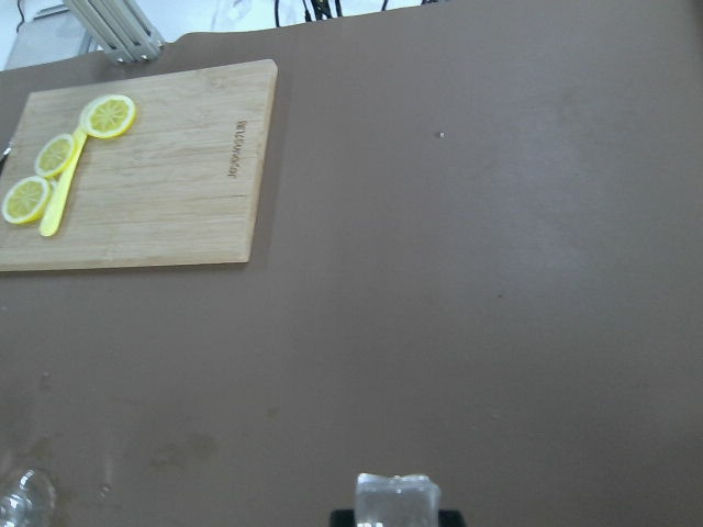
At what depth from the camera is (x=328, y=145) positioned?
513 millimetres

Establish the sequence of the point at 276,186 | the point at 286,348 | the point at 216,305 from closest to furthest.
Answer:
the point at 286,348, the point at 216,305, the point at 276,186

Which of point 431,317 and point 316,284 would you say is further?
point 316,284

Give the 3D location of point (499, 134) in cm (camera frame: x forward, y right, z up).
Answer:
(47.3, 13.6, 11.9)

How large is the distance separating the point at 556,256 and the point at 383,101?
0.235 metres

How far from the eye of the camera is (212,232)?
48.5 centimetres

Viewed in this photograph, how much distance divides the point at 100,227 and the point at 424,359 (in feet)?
1.162

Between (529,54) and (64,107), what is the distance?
21.05 inches

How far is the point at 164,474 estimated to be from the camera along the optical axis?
416 millimetres

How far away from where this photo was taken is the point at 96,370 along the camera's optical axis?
0.471 m

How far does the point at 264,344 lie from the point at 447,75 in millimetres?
322

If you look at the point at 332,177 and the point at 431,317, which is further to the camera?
the point at 332,177

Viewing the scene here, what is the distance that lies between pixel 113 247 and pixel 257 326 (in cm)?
17.8

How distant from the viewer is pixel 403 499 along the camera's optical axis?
14.2 centimetres

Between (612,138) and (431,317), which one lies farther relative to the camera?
(612,138)

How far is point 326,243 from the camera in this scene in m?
0.468

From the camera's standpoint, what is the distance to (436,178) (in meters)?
0.469

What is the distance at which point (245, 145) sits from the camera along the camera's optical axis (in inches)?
20.36

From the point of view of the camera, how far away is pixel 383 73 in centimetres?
53.5

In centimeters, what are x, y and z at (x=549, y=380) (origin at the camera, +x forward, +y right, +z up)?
(37.6, 14.6, -8.8)

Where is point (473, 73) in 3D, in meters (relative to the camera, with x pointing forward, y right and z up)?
(0.509, 0.121, 0.189)

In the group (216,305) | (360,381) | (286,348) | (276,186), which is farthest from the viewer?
(276,186)

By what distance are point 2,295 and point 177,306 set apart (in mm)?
213
